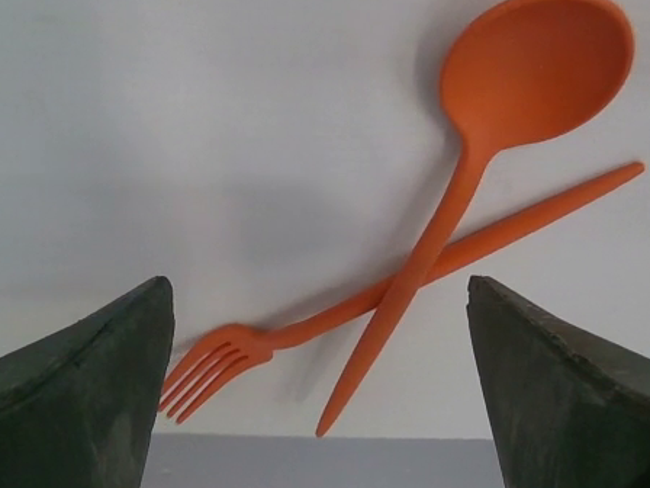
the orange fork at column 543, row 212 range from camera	16.4 cm
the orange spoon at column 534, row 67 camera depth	12.9 cm
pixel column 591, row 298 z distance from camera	19.5 cm
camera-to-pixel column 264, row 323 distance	20.3 cm
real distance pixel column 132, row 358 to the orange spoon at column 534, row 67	11.0 cm
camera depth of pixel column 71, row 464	9.0 cm
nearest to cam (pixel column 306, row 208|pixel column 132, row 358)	pixel column 132, row 358
